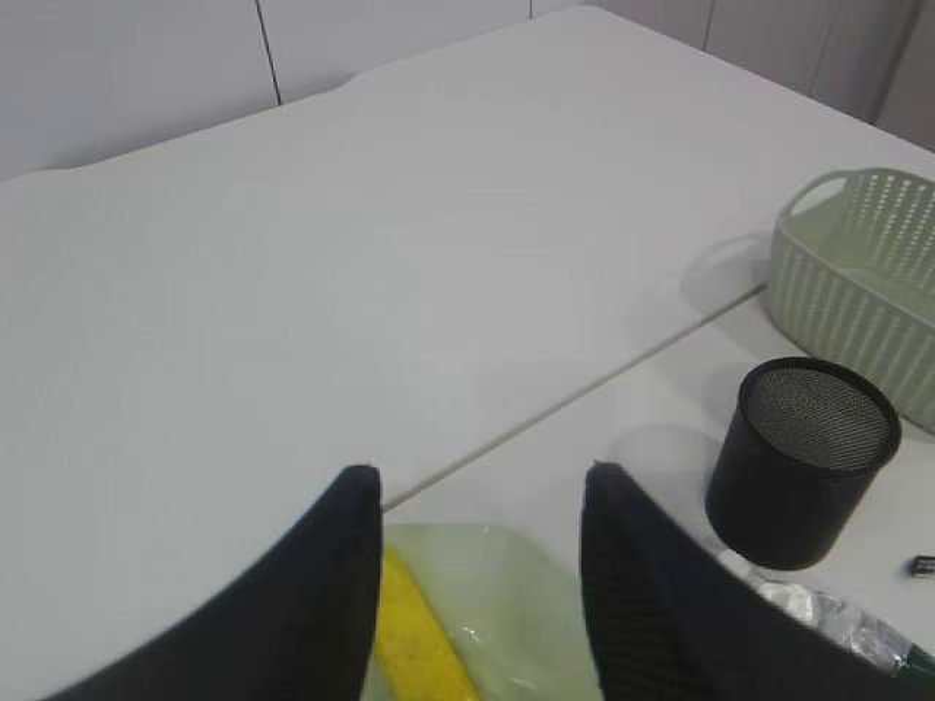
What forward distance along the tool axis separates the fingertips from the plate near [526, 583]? 21.6 cm.
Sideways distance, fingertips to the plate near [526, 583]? 2.8 cm right.
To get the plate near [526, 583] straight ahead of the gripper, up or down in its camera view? Down.
